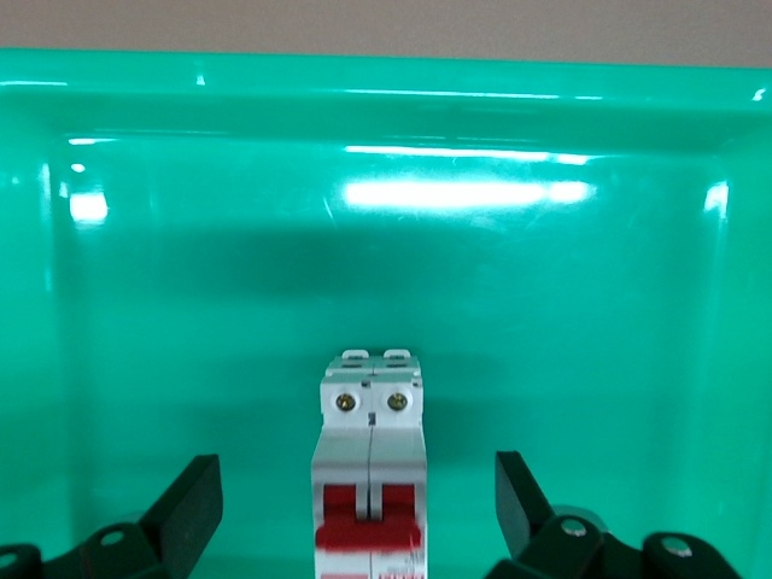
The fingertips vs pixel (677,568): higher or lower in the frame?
In the frame, the fingertips appear higher than pixel (677,568).

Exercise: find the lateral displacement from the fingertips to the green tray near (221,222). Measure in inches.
That's 2.3 inches left.

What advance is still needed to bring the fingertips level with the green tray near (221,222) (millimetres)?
Estimated 40 millimetres.

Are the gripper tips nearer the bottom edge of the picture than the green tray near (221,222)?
Yes.

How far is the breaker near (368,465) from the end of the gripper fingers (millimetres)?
About 20 millimetres.

